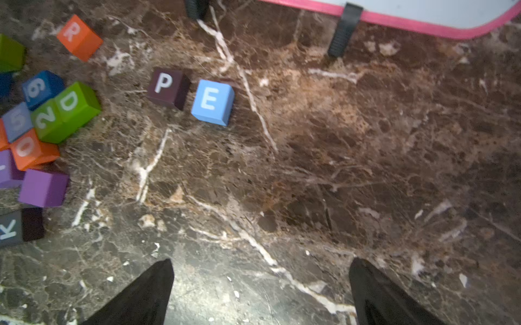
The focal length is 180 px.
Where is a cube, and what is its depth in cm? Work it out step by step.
Position in the image: (169, 86)
Endpoints: (163, 105), (174, 70)
Apparent span = √((174 - 163)² + (105 - 70)²) = 37 px
Actual span ≈ 3.1 cm
Depth = focal length × actual span / apparent span = 180 × 3.1 / 37 = 15.1 cm
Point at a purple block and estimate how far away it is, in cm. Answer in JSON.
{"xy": [44, 185], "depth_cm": 17.1}
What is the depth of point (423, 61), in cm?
15.3
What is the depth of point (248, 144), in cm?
16.5
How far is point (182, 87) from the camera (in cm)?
16.9
